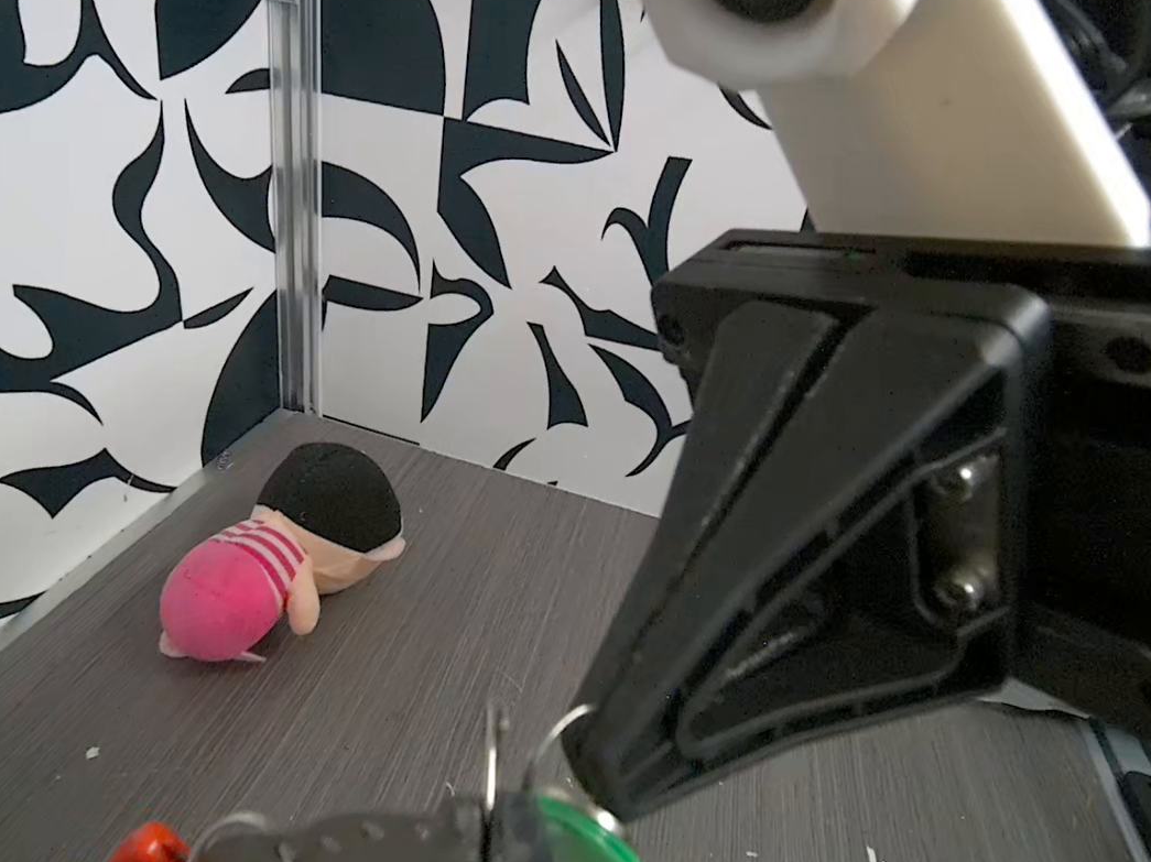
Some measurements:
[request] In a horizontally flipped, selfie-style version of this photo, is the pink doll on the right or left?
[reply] right
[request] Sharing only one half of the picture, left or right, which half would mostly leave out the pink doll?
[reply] right
